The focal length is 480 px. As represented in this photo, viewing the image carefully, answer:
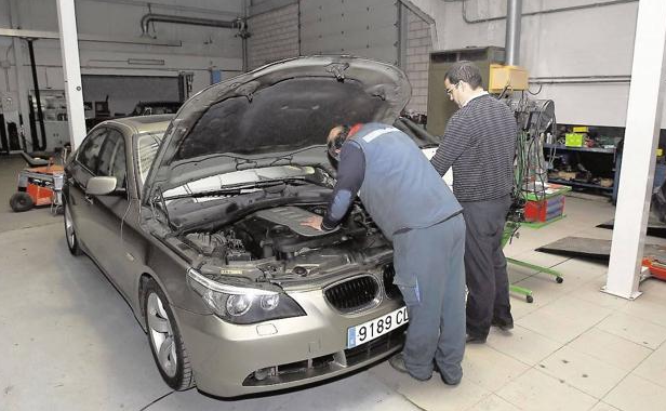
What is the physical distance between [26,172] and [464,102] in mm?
5790

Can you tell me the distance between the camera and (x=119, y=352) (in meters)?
2.68

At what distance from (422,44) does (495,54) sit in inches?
79.3

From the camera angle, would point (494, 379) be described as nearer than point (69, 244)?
Yes

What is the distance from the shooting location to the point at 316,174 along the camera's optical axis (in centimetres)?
335

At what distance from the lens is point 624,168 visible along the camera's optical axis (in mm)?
3295

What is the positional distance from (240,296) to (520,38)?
6868 mm

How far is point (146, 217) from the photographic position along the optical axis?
249 centimetres

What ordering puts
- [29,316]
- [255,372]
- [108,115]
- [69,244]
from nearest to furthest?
[255,372], [29,316], [69,244], [108,115]

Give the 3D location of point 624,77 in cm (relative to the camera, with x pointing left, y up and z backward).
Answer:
(-384, 169, -638)

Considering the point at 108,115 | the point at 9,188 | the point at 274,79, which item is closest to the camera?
the point at 274,79

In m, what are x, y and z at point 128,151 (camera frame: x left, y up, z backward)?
(1.23, 0.32, -2.90)

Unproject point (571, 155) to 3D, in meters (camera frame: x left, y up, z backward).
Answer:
(-3.55, 0.75, -7.22)

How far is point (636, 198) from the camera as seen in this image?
325 cm

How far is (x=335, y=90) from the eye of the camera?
2.61m

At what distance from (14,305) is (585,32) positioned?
7253mm

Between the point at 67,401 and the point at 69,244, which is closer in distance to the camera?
the point at 67,401

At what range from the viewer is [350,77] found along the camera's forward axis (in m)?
2.50

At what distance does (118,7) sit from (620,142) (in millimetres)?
11917

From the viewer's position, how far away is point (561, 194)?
11.3 feet

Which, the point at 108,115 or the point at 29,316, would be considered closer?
the point at 29,316

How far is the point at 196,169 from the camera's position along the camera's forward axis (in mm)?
2736

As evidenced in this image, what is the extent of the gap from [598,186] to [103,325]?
253 inches
